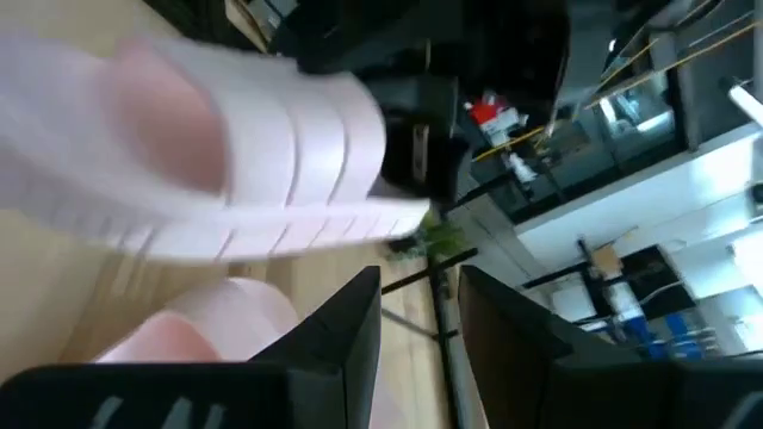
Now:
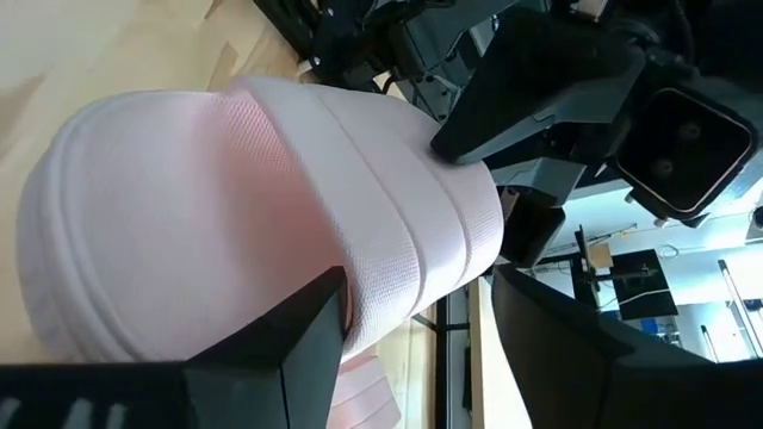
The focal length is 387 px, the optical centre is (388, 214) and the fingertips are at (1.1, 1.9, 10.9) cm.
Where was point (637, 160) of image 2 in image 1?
[508, 73]
